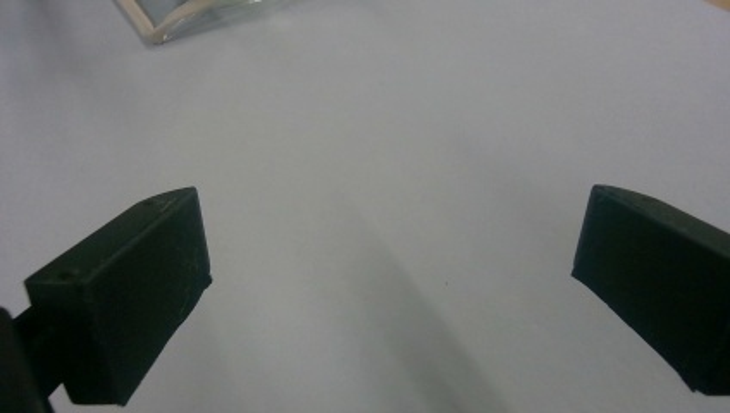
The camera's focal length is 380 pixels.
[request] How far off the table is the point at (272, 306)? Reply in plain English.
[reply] The point at (272, 306) is 0.0 centimetres above the table.
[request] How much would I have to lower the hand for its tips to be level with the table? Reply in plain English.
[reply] The tool tip's height over the table is 6.4 centimetres.
